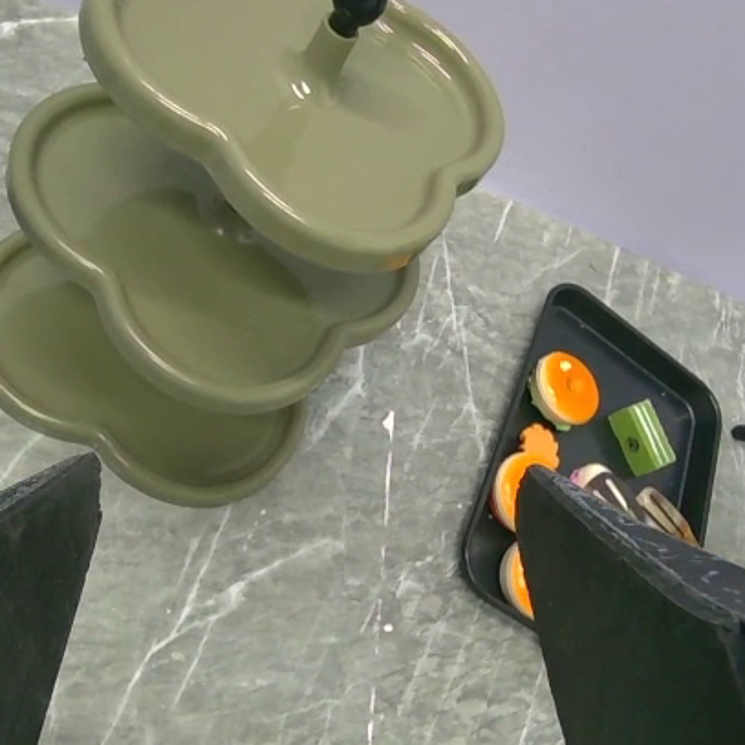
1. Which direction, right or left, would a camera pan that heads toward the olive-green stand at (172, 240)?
Left.
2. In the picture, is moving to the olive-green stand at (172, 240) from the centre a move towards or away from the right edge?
Away from.
